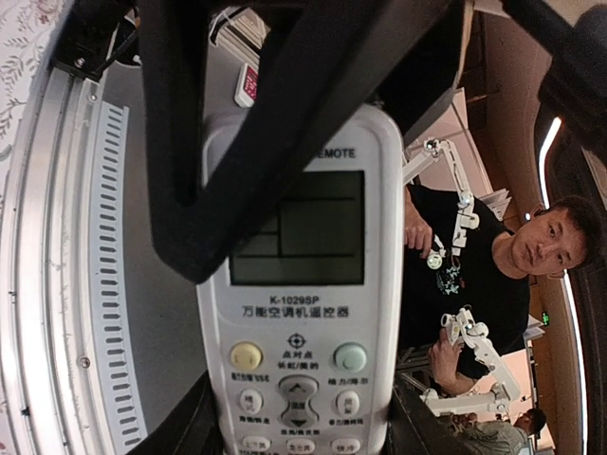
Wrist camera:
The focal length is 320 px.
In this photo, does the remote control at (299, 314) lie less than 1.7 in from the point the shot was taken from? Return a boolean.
False
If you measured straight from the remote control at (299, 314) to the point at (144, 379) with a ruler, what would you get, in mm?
Roughly 280 mm
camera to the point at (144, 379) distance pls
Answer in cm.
Roughly 27 cm
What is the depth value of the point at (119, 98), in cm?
Roughly 33 cm
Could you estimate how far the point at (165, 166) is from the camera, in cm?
Roughly 6 cm
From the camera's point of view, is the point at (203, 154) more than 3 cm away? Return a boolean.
True
